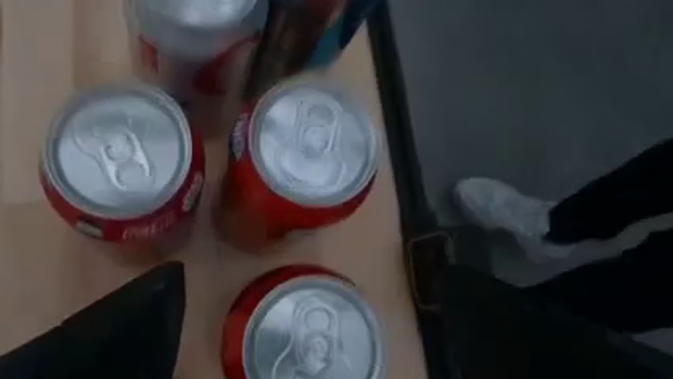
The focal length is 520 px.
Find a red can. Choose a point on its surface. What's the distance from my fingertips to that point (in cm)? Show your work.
Where the fingertips would meet: at (317, 289), depth ≈ 11.0 cm
Red can: at (311, 351), depth ≈ 18.8 cm
Forward = object depth − fingertip depth = 18.8 − 11.0 = 7.8 cm
Right of the fingertips ≈ 0.5 cm
Down from the fingertips ≈ 3.6 cm
Straight-line distance = √(forward² + right² + down²) = √(7.8² + 0.5² + 3.6²) = 8.6 cm
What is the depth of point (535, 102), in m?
1.31
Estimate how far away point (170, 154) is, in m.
0.20
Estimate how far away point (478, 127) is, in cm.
126.7
